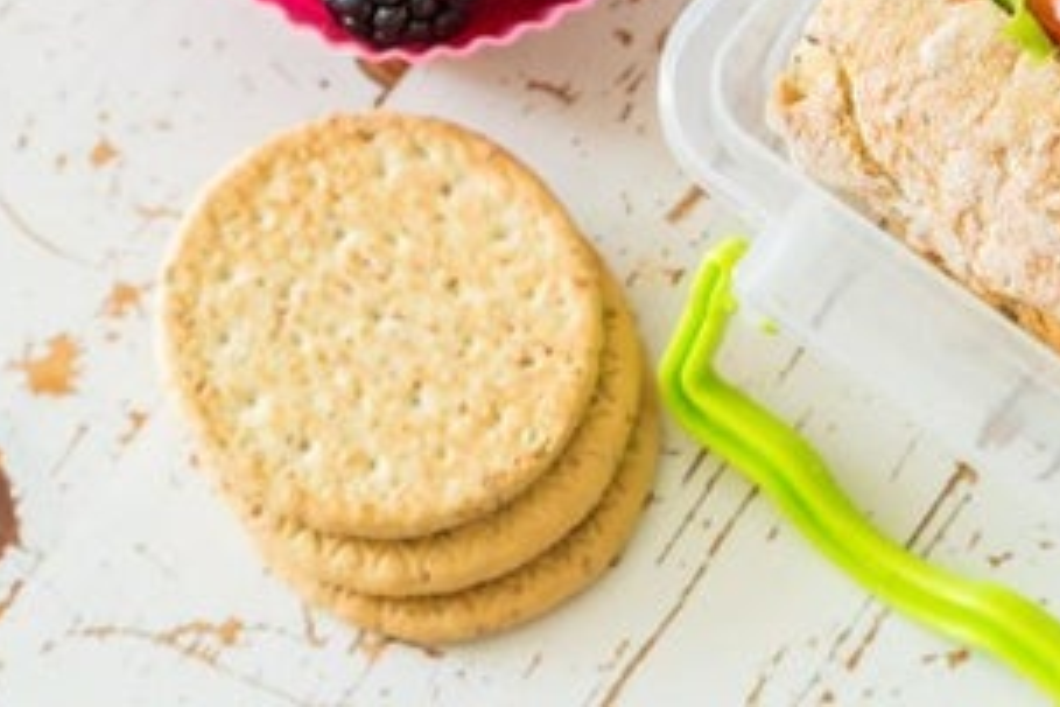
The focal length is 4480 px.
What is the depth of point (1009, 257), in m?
0.556
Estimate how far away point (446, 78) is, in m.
0.617
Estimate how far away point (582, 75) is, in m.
0.617
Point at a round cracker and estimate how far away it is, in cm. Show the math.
Position in the image: (379, 327)
Edge pixels: (162, 316), (599, 337)
Span in the image = √((599 - 162)² + (337 - 316)²) = 438 px
True span ≈ 5.8 cm
Distance = focal length × true span / span in the image = 4480 × 5.8 / 438 = 59.3 cm
